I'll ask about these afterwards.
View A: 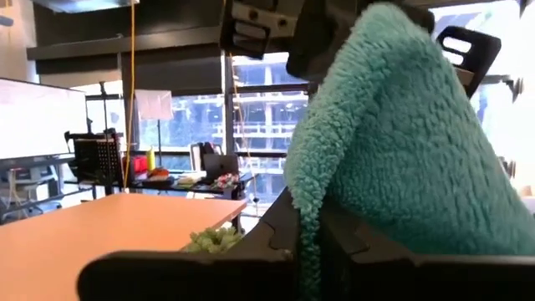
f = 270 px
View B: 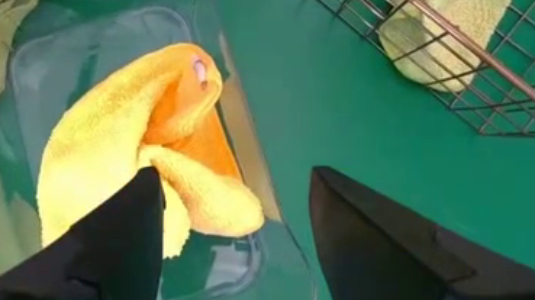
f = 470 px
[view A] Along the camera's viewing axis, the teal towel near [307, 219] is 8.5 cm out.
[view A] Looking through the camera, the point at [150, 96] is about 363.8 cm away.
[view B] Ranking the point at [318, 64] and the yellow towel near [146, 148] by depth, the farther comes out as the point at [318, 64].
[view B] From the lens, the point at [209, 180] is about 27.7 cm away.
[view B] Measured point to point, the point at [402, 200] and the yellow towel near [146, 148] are 20.8 cm apart.
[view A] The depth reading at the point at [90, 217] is 106.5 cm.
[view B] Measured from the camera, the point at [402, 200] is 37.8 cm away.
